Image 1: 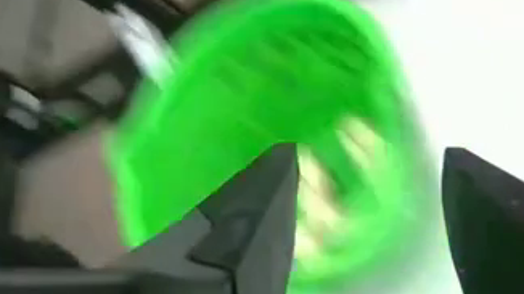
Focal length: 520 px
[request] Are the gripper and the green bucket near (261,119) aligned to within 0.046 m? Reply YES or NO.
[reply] NO
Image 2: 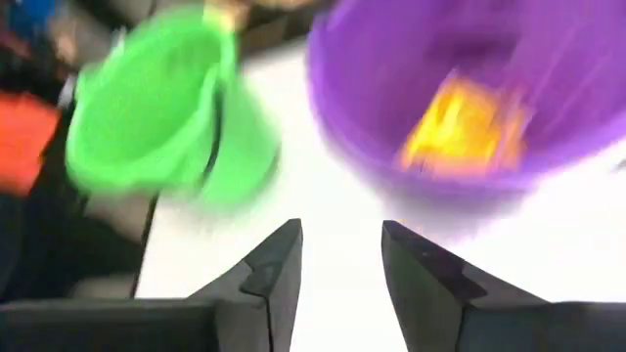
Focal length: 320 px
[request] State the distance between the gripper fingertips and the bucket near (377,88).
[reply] approx 0.149 m
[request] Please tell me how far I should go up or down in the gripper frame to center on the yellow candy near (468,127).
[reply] Moving 0.010 m up aligns it.
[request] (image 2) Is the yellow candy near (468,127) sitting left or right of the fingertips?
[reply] For the yellow candy near (468,127), it's right.
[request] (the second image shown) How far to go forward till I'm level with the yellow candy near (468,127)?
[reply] 0.128 m ahead.
